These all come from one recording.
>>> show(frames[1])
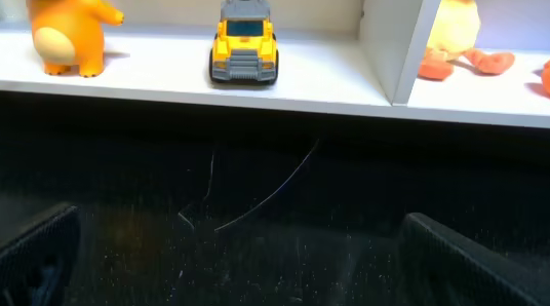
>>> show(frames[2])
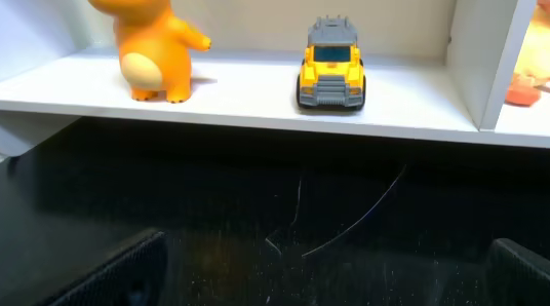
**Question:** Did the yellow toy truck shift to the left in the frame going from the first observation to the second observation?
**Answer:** No

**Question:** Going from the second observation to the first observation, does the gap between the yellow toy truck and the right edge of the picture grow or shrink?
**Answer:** Grow

